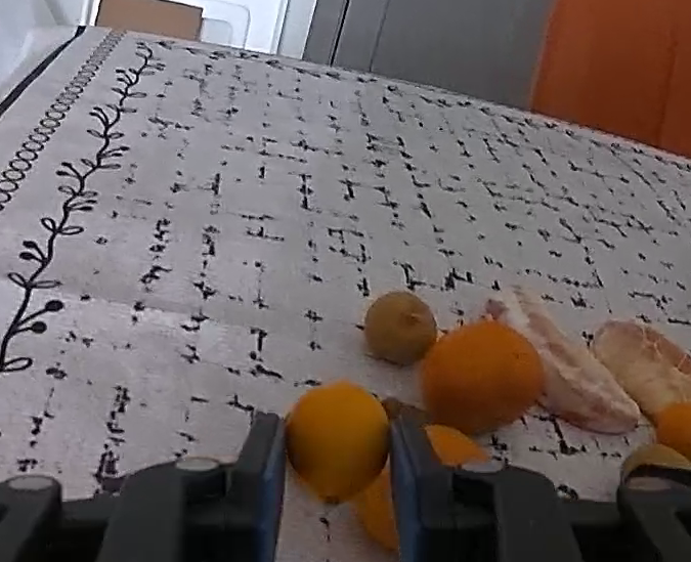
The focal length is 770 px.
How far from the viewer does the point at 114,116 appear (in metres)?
0.41

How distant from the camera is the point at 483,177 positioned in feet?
1.52

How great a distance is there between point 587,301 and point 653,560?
302 mm

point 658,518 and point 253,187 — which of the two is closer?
point 658,518

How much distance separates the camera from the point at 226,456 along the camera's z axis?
224 mm

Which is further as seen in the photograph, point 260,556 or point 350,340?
point 350,340

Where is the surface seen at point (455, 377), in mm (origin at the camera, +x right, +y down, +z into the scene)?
(36, 32, 249)

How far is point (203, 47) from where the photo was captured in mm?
558

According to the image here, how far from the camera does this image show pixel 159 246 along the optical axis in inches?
12.00

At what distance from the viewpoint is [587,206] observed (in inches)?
18.58

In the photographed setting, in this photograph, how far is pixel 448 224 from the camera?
39.0cm

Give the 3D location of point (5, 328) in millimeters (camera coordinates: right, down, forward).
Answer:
(-116, 17, 243)

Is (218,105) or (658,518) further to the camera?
(218,105)

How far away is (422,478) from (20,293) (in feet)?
0.65

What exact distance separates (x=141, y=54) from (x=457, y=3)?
1382mm

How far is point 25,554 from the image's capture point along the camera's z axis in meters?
0.08

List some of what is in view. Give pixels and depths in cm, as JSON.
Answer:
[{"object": "patterned white cloth", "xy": [248, 203], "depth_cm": 35.9}, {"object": "orange chair", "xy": [667, 70], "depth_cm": 89.8}, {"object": "small orange fruit", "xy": [337, 438], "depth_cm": 13.6}]

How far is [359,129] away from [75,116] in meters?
0.18
